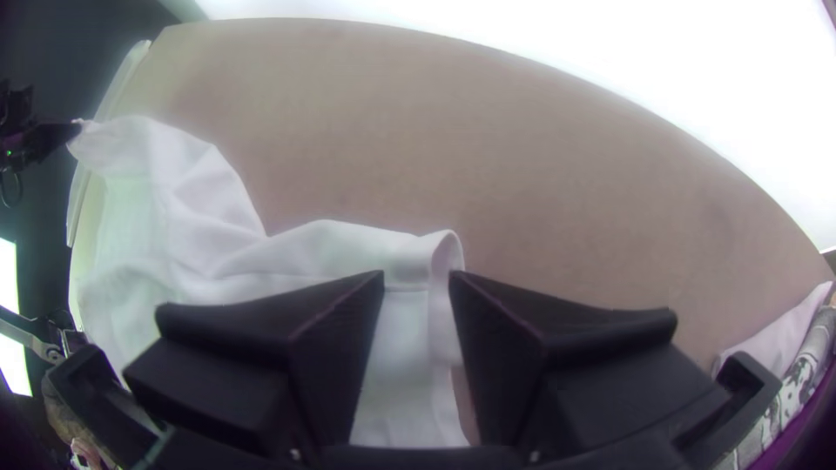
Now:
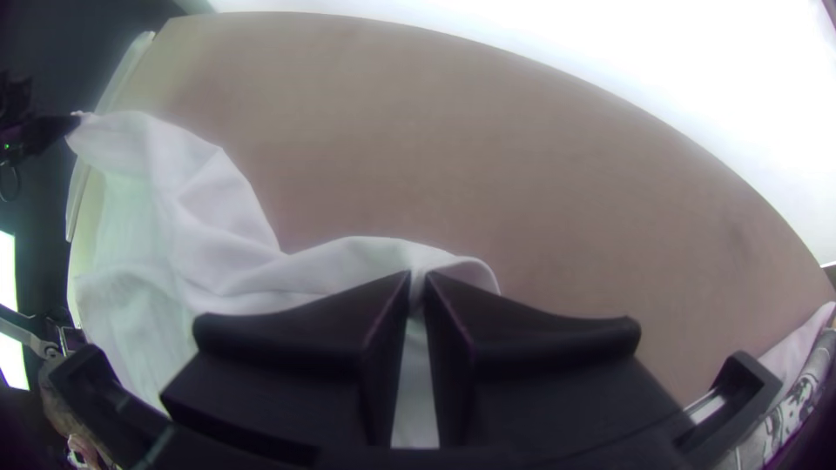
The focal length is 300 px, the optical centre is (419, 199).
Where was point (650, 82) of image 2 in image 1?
[621, 66]
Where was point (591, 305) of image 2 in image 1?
[565, 282]
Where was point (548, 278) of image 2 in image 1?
[519, 255]
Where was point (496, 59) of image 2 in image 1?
[468, 52]
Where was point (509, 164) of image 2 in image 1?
[478, 147]
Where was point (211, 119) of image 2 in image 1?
[205, 119]
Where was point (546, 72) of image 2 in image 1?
[516, 62]
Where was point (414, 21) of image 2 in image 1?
[393, 21]
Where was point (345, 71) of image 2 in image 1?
[328, 70]
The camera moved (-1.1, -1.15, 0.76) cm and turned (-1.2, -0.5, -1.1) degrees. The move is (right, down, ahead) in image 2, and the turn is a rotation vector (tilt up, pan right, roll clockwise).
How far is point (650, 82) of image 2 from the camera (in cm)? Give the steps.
Match in image 1: (621, 66)
Lens distortion: too large to triangulate
Depth ≈ 12.8 cm
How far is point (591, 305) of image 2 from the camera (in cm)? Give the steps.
Match in image 1: (565, 282)
Lens distortion: too large to triangulate
Depth ≈ 11.1 cm
